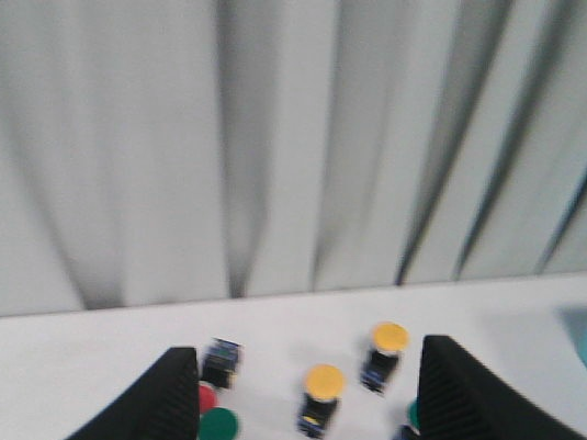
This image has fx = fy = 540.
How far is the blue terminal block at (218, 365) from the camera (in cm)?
57.5
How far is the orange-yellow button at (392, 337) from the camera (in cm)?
55.5
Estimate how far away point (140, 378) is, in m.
0.10
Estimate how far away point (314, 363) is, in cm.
61.3
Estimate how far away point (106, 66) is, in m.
0.47
